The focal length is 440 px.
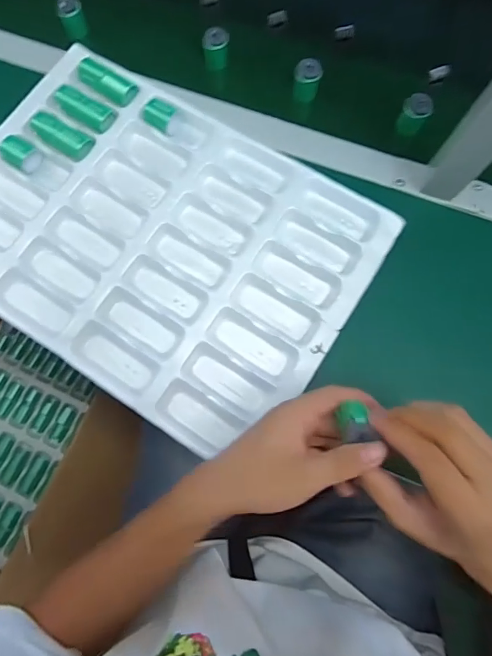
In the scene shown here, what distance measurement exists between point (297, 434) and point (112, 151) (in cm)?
37.5

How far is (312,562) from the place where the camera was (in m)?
0.51

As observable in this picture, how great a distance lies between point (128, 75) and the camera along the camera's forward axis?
0.50 metres

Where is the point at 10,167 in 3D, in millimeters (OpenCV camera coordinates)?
(-272, -186, 475)

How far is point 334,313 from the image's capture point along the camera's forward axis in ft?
1.49

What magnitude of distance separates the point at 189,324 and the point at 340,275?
0.17m

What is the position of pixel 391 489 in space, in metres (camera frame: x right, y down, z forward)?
(0.106, 0.117, 0.340)

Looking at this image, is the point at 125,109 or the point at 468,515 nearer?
the point at 468,515

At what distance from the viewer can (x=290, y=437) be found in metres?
0.35

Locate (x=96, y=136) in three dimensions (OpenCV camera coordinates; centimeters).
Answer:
(-17.4, -22.4, 48.4)

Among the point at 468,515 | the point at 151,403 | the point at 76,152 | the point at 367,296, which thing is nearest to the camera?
the point at 468,515

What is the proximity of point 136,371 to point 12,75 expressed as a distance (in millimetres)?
606

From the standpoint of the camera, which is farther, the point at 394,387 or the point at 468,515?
the point at 394,387

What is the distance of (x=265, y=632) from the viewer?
365 millimetres

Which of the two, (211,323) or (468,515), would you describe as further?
(211,323)

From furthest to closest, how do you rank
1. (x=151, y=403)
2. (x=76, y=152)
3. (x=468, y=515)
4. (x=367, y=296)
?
(x=367, y=296)
(x=76, y=152)
(x=151, y=403)
(x=468, y=515)

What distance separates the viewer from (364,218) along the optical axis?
0.48m

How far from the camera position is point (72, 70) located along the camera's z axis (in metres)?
0.50

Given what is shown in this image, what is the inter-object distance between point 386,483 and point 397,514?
2.3 centimetres

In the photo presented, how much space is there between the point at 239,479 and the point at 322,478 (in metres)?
0.06

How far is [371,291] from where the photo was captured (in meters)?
0.72

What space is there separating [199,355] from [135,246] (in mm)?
135

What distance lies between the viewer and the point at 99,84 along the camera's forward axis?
0.49 m
